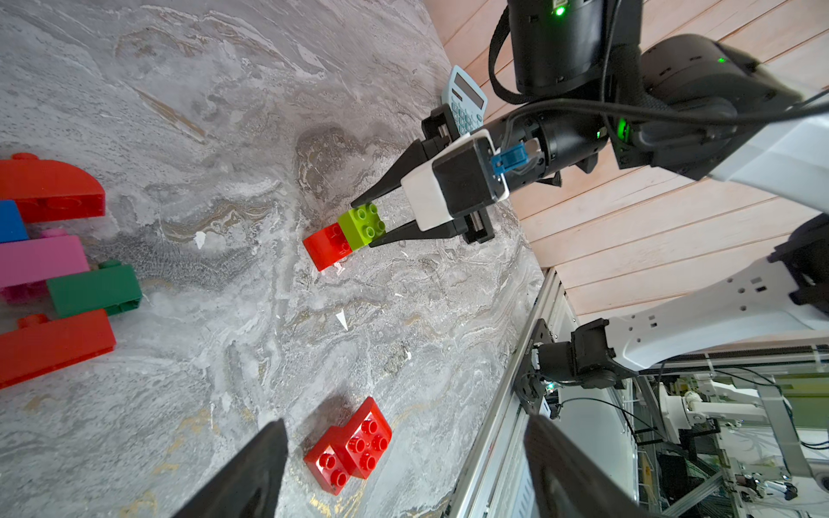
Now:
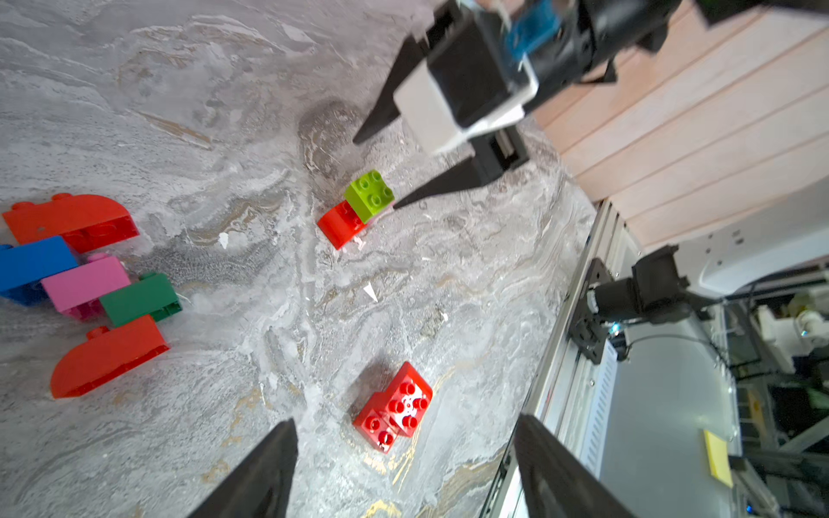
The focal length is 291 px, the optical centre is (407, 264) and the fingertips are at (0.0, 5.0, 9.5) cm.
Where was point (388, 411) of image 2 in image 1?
[346, 449]
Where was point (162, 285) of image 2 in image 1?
[127, 279]
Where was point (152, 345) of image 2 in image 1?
[98, 345]
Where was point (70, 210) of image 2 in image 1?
[31, 174]
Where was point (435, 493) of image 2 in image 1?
out of view
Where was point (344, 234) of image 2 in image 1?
[328, 257]
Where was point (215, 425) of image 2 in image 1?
[149, 448]
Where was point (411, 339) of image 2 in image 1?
[374, 374]
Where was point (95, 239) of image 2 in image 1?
[51, 211]
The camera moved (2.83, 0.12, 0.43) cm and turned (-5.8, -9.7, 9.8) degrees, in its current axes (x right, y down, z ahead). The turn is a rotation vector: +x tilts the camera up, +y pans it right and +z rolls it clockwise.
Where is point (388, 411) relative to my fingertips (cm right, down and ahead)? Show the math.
Match in image 1: (346, 449)
Lens distortion: small
Without the rotation = (346, 449) rotated by (5.8, 9.7, -9.8) degrees = (425, 411)
Shift in x = 425 - 388 = 37 px
Pixels from centre = 425 - 407 = 18 px
Depth = (focal length · move right - pixels from centre · move ahead) / shift = (291 · 2.83 - 18 · 0.43) / 37 = (823.53 - 7.74) / 37 = 815.79 / 37 = 22.0 cm
Right of the camera ≈ -1.4 cm
Down from the camera ≈ 10.4 cm
Offset = (right, down, depth) - fingertips = (-1.4, 10.4, 22.0) - (0.0, 5.0, 9.5) = (-1.4, 5.4, 12.5) cm
Would the fingertips close on that exact spot? no
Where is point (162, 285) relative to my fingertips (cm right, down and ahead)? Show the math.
Match in image 1: (127, 279)
Lens distortion: small
Without the rotation = (127, 279) rotated by (5.8, 9.7, -9.8) degrees = (214, 287)
Shift in x = 214 - 162 = 52 px
Pixels from centre = 214 - 407 = -193 px
Depth = (focal length · move right - pixels from centre · move ahead) / shift = (291 · 2.83 - (-193) · 0.43) / 52 = (823.53 - (-82.99)) / 52 = 906.52 / 52 = 17.4 cm
Right of the camera = (x - centre x) · depth / focal length = (162 - 407) · 17.4 / 291 = -14.6 cm
Down from the camera = (y - centre y) · depth / focal length = (285 - 264) · 17.4 / 291 = 1.3 cm
Offset = (right, down, depth) - fingertips = (-14.6, 1.3, 17.4) - (0.0, 5.0, 9.5) = (-14.6, -3.7, 7.9) cm
Would the fingertips close on that exact spot? no
